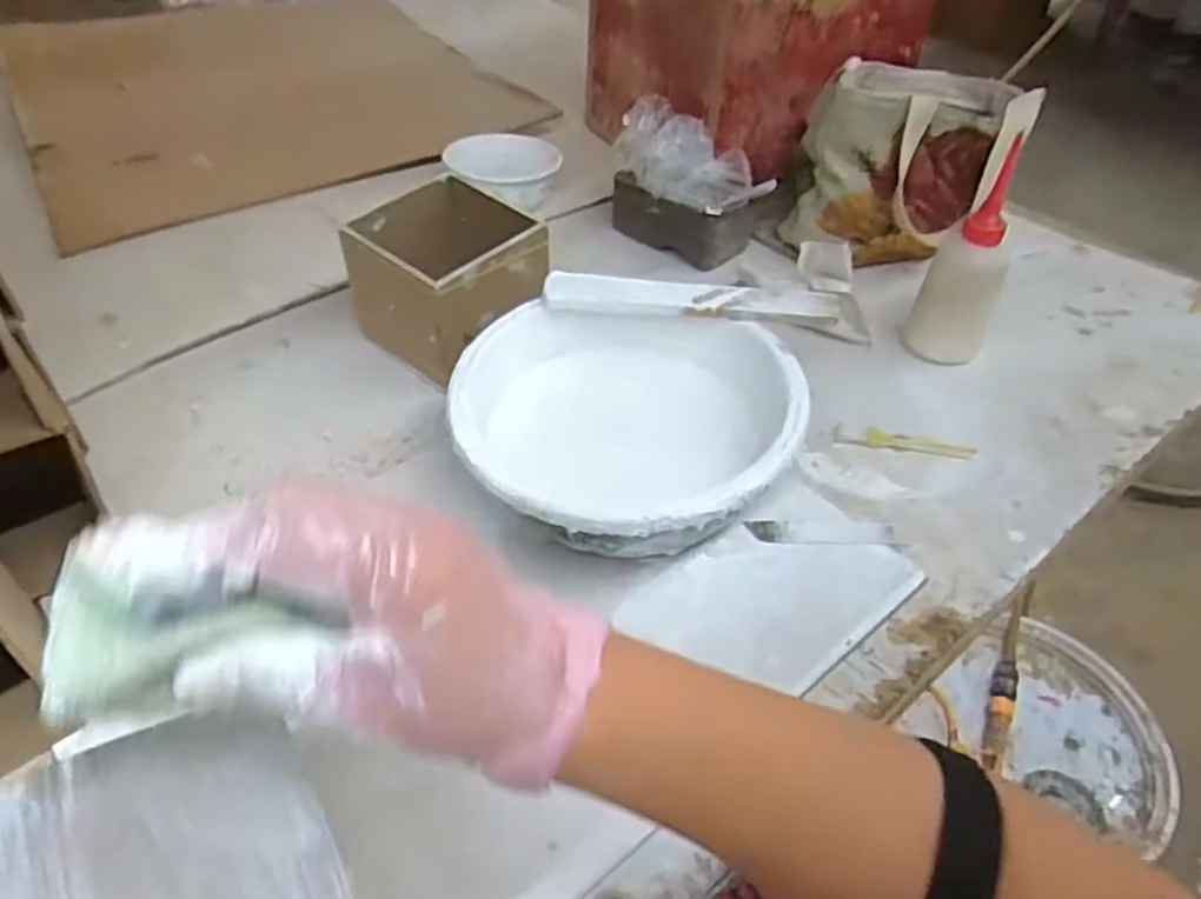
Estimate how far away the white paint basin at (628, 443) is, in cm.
55.0
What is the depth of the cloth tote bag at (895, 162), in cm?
79.0
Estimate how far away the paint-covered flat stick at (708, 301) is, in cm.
58.9
